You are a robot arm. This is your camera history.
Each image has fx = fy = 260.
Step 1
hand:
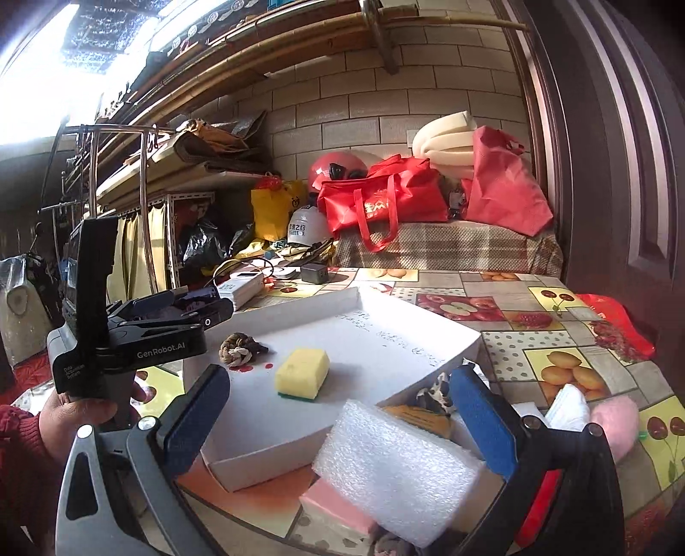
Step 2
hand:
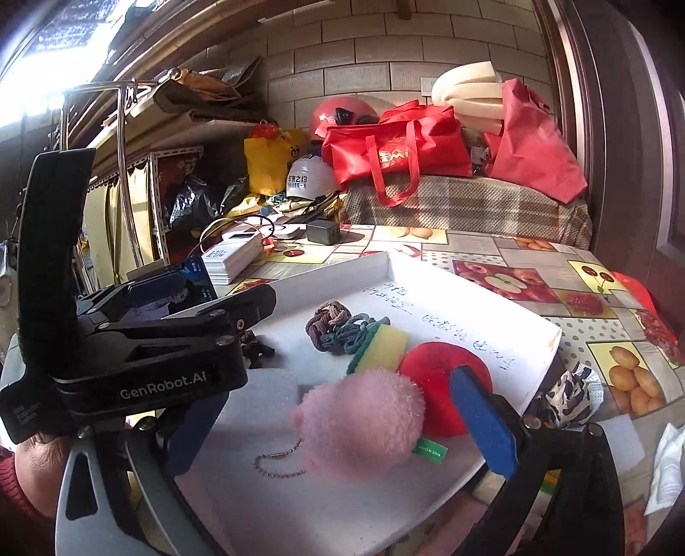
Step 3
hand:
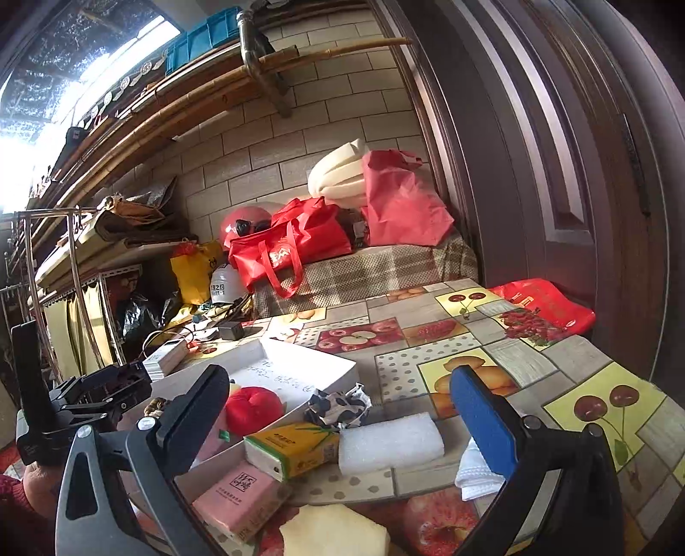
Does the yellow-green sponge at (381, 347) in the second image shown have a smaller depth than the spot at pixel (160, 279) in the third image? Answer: Yes
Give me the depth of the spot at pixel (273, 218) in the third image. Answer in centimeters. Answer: 91.4 cm
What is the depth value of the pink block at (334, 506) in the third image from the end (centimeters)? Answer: 11.6 cm
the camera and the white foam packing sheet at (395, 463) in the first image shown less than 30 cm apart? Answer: Yes
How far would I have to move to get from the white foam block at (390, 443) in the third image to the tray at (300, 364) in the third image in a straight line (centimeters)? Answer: 22.1 cm
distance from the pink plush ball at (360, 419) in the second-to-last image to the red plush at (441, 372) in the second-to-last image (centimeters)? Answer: 5.9 cm
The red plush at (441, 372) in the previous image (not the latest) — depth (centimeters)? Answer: 14.2 cm
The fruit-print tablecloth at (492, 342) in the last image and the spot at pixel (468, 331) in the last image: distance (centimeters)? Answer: 5.7 cm
